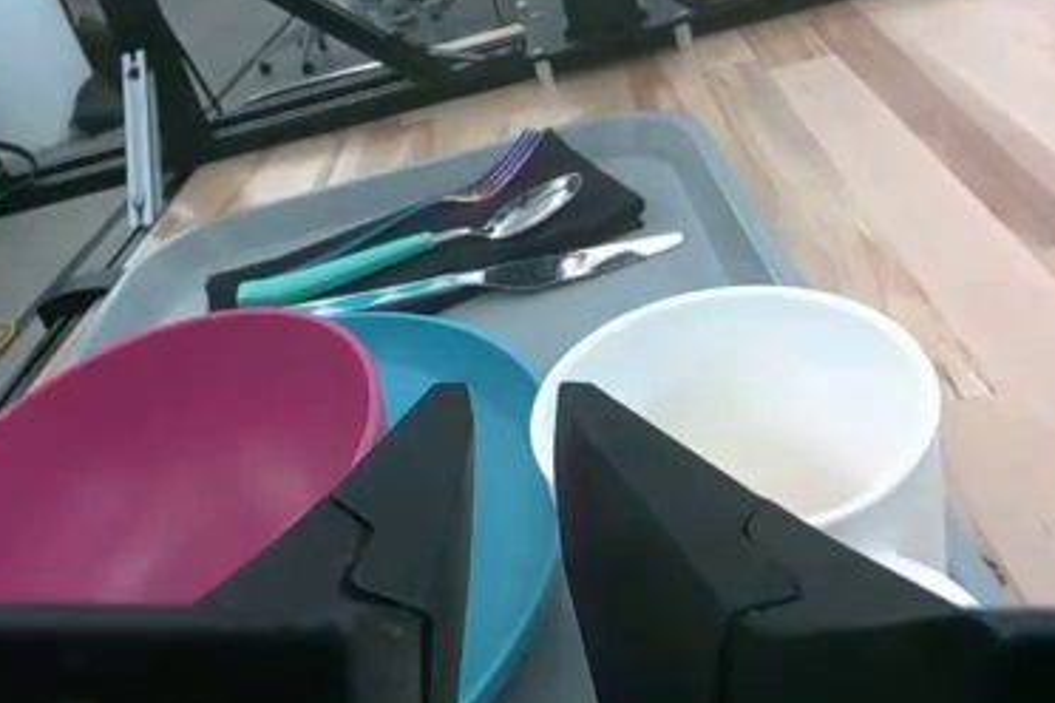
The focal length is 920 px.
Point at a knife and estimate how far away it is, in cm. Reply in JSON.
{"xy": [528, 276], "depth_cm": 45.8}
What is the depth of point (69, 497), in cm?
31.2
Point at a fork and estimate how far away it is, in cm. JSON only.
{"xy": [523, 143], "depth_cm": 56.0}
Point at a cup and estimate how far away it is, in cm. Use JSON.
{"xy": [775, 375], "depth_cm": 23.7}
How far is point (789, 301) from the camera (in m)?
0.232
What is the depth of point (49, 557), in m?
0.300
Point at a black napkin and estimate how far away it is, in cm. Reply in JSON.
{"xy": [599, 219], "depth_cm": 47.2}
